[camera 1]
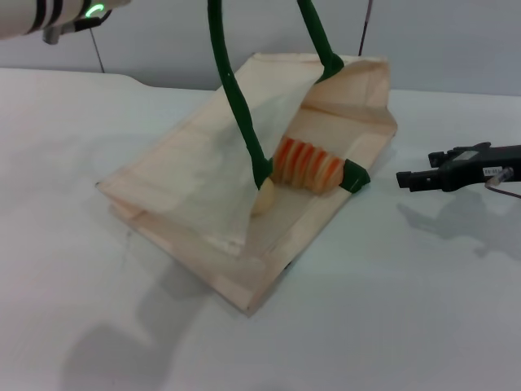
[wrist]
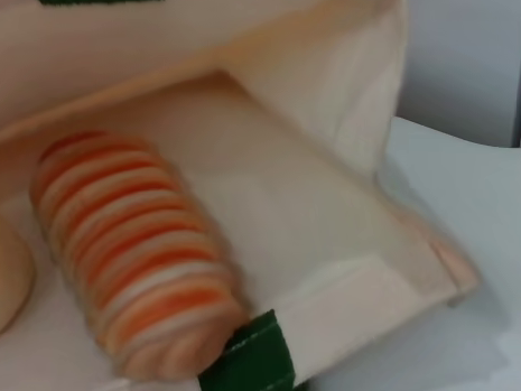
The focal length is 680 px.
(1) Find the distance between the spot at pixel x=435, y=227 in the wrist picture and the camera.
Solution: 11.3 in
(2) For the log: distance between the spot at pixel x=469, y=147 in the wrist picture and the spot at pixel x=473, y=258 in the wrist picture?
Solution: 2.9 in
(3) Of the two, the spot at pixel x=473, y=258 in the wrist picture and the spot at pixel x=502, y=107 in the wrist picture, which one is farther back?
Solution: the spot at pixel x=502, y=107 in the wrist picture
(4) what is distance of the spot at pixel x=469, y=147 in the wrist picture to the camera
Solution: 13.3 in
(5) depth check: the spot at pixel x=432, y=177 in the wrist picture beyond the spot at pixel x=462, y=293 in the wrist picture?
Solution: yes
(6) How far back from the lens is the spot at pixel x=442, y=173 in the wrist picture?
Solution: 12.8 in
